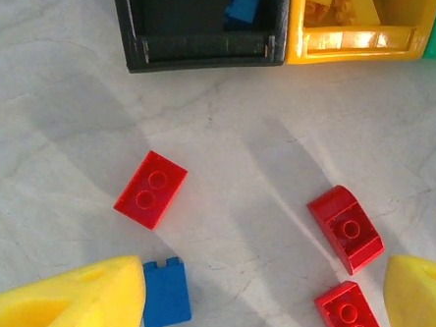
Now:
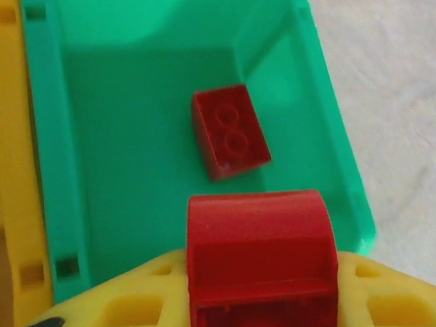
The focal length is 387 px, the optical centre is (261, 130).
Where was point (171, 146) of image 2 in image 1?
out of view
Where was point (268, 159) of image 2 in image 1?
out of view
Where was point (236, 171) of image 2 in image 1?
out of view
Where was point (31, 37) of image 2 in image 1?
out of view
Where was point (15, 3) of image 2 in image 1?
out of view
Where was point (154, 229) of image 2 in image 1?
hidden
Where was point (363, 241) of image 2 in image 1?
out of view
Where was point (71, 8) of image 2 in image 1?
out of view
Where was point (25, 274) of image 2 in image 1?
out of view
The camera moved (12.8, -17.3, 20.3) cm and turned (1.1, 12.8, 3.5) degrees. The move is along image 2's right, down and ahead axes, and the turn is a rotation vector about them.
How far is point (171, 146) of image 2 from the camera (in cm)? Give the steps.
Same point in image 1: out of view, so can't triangulate
Estimated depth ~ 21.8 cm
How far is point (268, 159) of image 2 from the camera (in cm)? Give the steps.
Same point in image 1: out of view, so can't triangulate
Estimated depth ~ 21.1 cm
